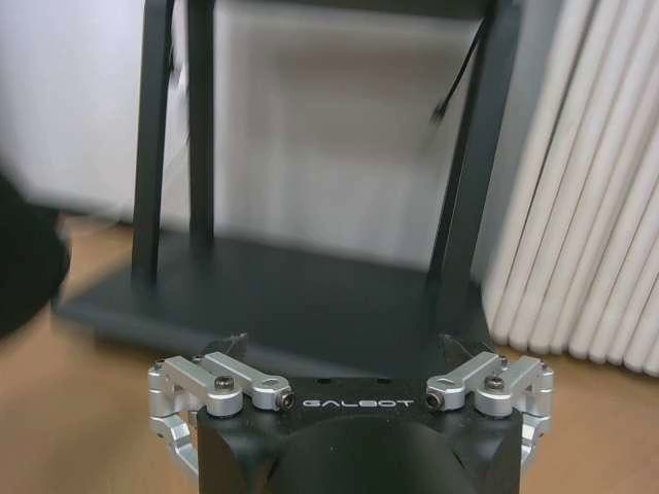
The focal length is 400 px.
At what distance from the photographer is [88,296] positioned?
2.188ft

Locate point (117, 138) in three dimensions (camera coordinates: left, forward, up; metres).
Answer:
(0.516, 1.001, 0.277)

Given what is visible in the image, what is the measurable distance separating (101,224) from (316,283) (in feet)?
2.20

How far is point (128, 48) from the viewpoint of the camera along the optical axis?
3.012 ft

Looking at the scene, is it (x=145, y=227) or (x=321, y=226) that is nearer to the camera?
(x=145, y=227)

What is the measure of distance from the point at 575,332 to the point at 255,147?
0.74 m

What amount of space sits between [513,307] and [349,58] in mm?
571

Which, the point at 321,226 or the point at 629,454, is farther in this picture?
the point at 321,226

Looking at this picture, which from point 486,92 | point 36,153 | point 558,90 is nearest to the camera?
point 486,92

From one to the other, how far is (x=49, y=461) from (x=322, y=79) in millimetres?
775

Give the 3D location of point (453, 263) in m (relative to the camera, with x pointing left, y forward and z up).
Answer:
(-0.188, 0.586, -0.021)

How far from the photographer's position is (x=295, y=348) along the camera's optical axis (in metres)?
0.59

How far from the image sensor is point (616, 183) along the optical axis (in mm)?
628

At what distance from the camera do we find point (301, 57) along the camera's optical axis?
0.82m

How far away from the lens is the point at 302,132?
0.87 metres

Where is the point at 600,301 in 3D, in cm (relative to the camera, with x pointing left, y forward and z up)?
(-47.3, 68.5, -8.9)

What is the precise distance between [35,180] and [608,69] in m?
1.33

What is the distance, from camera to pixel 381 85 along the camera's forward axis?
2.636ft

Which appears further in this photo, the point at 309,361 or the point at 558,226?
the point at 558,226

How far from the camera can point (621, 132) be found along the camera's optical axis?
1.979 ft

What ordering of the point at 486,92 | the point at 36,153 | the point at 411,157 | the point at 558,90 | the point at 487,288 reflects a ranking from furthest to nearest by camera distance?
the point at 36,153
the point at 411,157
the point at 487,288
the point at 558,90
the point at 486,92

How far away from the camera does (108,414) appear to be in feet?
1.88

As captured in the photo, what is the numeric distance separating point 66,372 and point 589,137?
90.7 cm
